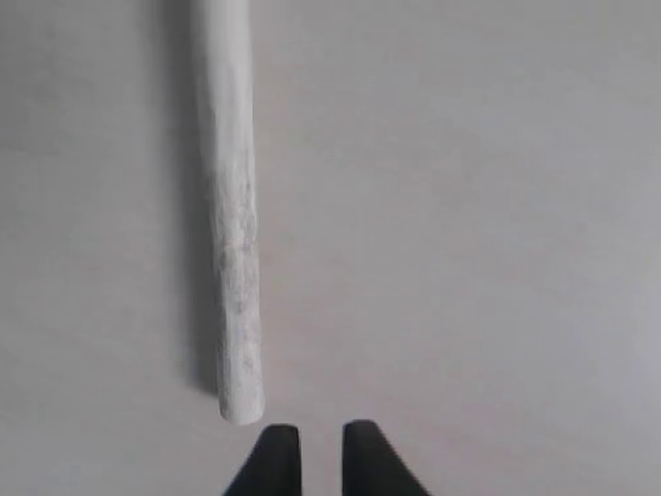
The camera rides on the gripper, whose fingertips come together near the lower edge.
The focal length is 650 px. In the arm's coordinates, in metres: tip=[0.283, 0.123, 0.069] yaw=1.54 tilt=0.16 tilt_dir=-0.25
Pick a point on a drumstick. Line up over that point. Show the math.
Drumstick: pixel (235, 212)
Where the gripper would land: (323, 273)
Error right in the image ≈ -0.025 m
Error up in the image ≈ 0.020 m
Image right, in the arm's axes = (cos(yaw), sin(yaw)) = (cos(1.54), sin(1.54)) = (0.031, 1.000)
Image up, in the arm's axes = (-sin(yaw), cos(yaw)) = (-1.000, 0.031)
Move = error right × image right + error up × image up = -0.025 × (0.031, 1.000) + 0.020 × (-1.000, 0.031) = (-0.021, -0.024) m
Target = tip + move = (0.283, 0.123) + (-0.021, -0.024) = (0.262, 0.099) m
Distance to move = √((-0.021)² + (-0.024)²) = 0.032 m
Lined up already (within 0.02 m)? 0.032 ≥ 0.02, so no
